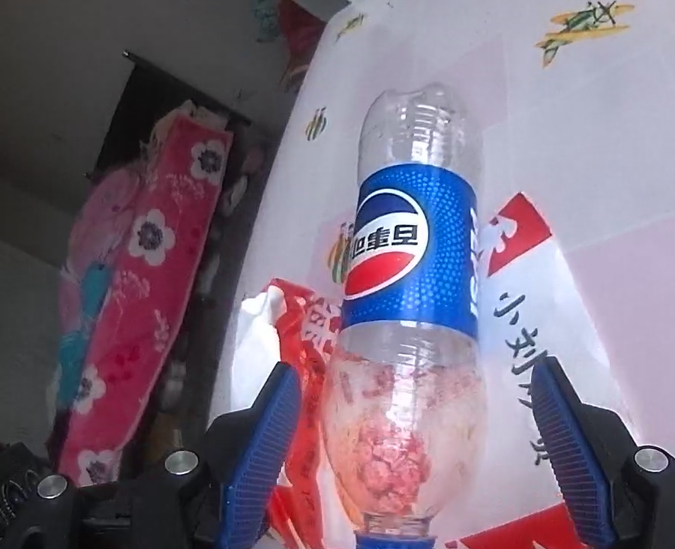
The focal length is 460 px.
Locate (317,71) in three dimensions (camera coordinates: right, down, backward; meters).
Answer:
(-0.033, -0.260, -0.558)

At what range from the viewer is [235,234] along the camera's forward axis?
2322 millimetres

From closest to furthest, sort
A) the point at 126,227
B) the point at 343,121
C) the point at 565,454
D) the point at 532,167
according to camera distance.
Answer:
the point at 565,454
the point at 532,167
the point at 343,121
the point at 126,227

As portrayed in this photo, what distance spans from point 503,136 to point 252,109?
88.04 inches

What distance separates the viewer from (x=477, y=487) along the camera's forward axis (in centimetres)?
16.5

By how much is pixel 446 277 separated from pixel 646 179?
9.0cm

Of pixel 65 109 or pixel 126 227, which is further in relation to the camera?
pixel 65 109

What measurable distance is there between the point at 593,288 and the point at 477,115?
146 millimetres

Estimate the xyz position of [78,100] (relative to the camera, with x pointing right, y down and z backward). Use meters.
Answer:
(-1.649, -1.022, -2.388)

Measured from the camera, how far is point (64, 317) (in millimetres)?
2132

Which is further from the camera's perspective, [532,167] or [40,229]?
[40,229]

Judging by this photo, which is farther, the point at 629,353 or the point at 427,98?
the point at 427,98

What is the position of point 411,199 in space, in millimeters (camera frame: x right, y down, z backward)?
(31, -32, -195)

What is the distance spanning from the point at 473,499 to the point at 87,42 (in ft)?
8.54

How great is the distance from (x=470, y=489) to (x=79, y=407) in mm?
1996

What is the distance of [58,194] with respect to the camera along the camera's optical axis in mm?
3569

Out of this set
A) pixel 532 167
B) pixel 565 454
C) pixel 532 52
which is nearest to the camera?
pixel 565 454

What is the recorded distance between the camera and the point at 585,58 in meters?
0.20

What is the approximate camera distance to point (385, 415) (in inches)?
6.08

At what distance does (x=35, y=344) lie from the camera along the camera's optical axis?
3.32m

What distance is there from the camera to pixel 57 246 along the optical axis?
144.17 inches

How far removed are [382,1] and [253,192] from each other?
192.8 cm

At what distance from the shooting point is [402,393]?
0.16m
